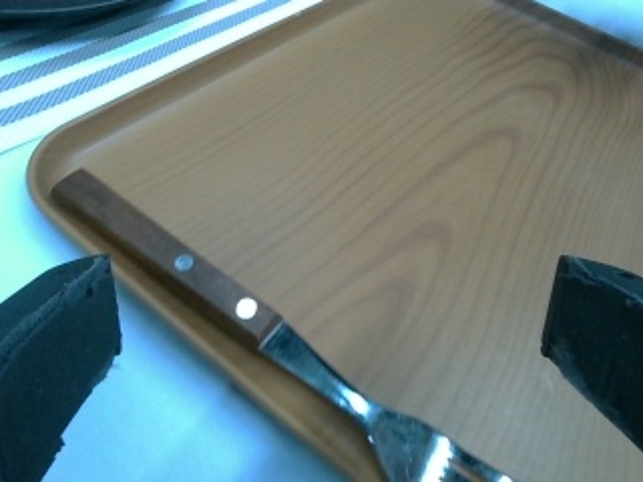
Q1. Suppose a robot labels objects in order along a horizontal pass, and the wooden handle at x=195, y=280 gets a later label than the utensil at x=420, y=456. Did it start at the left or right?
A1. right

Q2. To push the wooden handle at x=195, y=280 off the nearer of the photo's left and right edges, which side of it do I poke, right or left?
A2. right

